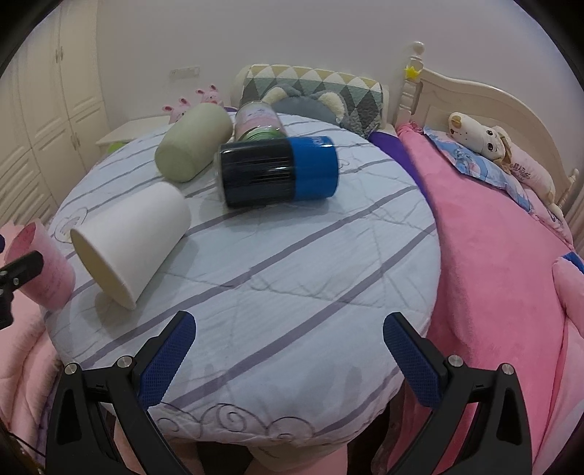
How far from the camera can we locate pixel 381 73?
79.7 centimetres

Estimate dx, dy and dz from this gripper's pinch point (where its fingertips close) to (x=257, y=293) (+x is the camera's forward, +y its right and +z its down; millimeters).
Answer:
(26, -23, -6)

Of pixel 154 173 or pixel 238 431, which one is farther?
pixel 154 173

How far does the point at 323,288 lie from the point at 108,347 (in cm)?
16.9

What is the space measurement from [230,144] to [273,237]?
9.3 centimetres

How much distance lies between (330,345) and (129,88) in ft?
6.425

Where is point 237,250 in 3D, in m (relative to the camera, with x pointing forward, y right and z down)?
(0.181, -0.041, 0.001)

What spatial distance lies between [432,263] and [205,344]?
20.7cm

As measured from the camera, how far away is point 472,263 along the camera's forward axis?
1.307 ft

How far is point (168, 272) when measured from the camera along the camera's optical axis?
0.530 feet

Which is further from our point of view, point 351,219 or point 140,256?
point 351,219

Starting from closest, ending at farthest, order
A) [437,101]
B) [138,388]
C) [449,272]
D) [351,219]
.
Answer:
1. [138,388]
2. [351,219]
3. [449,272]
4. [437,101]

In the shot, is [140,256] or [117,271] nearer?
[117,271]

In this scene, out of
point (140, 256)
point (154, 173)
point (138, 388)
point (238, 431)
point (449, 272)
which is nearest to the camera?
point (138, 388)

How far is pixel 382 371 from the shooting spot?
4.92 inches

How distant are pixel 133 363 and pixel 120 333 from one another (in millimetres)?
91

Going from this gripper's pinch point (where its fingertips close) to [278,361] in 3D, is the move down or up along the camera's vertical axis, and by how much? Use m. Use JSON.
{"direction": "down", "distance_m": 0.031}

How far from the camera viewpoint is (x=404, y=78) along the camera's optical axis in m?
0.774

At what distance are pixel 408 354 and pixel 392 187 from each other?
0.232m

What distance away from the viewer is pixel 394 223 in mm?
214

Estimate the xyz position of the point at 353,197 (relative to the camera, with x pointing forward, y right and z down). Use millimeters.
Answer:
(237, 72, -58)

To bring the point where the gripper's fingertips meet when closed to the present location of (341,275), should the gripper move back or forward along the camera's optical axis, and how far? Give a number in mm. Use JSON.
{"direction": "forward", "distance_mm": 39}

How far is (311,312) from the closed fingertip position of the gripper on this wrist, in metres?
0.024

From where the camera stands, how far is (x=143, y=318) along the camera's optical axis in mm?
134

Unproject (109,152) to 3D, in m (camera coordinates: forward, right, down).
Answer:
(0.890, -1.017, -0.552)

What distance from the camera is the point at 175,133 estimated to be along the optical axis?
21.3cm

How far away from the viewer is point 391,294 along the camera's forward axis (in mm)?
160
